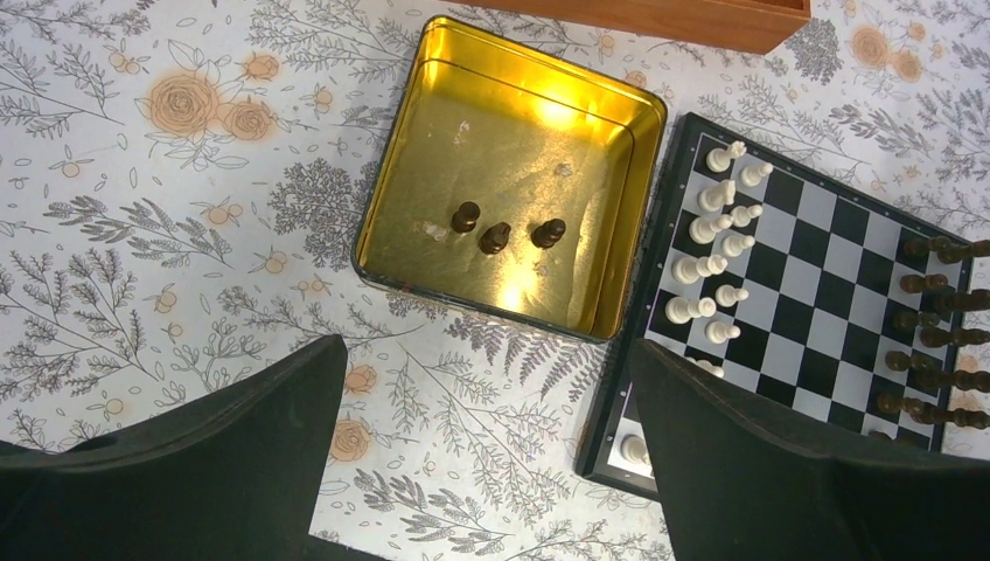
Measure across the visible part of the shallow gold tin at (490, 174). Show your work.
Physical size ≈ 17.8 cm
Endpoints: (390, 142), (641, 223)
Apparent size = √((641 − 390)² + (223 − 142)²) = 264 px
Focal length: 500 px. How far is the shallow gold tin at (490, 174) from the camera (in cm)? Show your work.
Depth = focal length × physical size / apparent size = 500 × 17.8 / 264 = 33.7 cm
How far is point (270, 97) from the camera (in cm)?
33.6
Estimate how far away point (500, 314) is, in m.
0.302
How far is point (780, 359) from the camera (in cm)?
37.1
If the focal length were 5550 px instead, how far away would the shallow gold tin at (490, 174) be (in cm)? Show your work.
Depth = focal length × physical size / apparent size = 5550 × 17.8 / 264 = 374.2 cm
